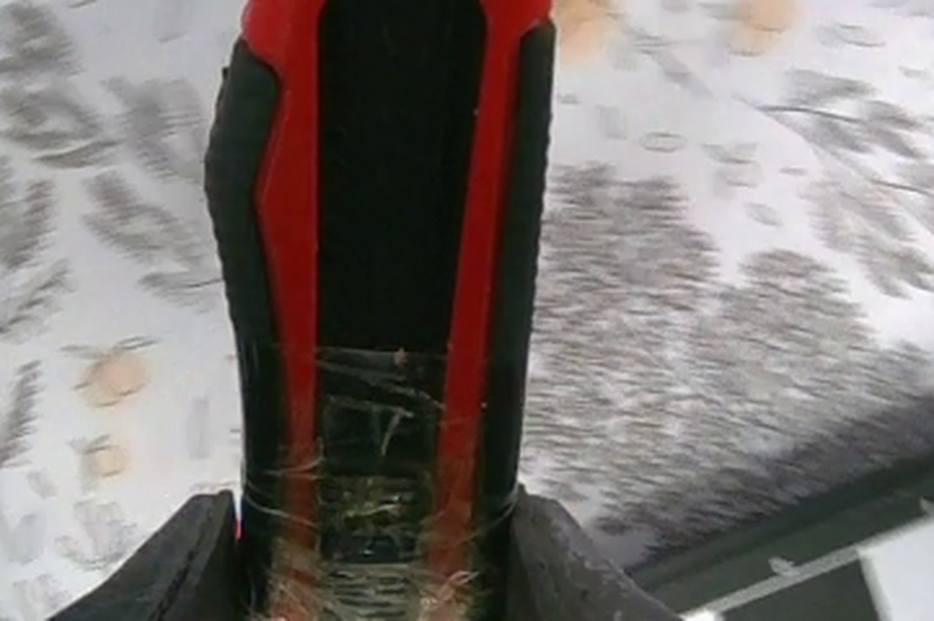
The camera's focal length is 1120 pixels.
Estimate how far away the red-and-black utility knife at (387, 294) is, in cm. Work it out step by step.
Real span: about 3.2 cm
Endpoints: (226, 281), (530, 306)
Apparent span = sqrt((530 - 226)^2 + (306 - 281)^2) = 305 px
Distance from the camera = focal length * real span / apparent span = 1120 * 3.2 / 305 = 11.8 cm
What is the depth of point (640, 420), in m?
0.261
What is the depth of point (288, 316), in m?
0.116
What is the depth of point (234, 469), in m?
0.257
